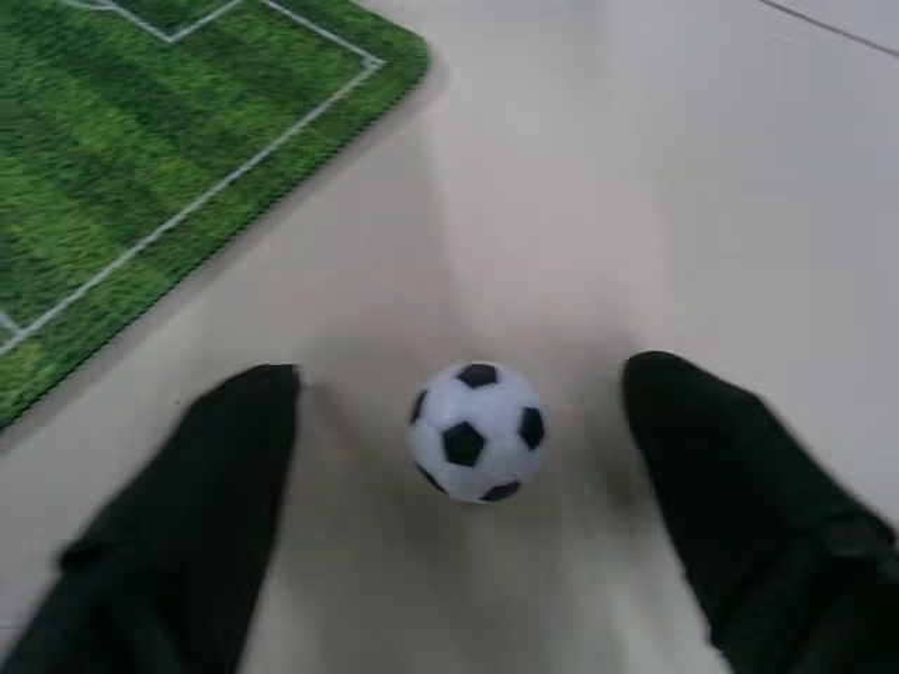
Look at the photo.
Operator: Grasp planning: width of the soccer ball?
Robot: 22 mm.
Operator: If I'm looking through this camera, how far away is the soccer ball?
Robot: 85 mm.
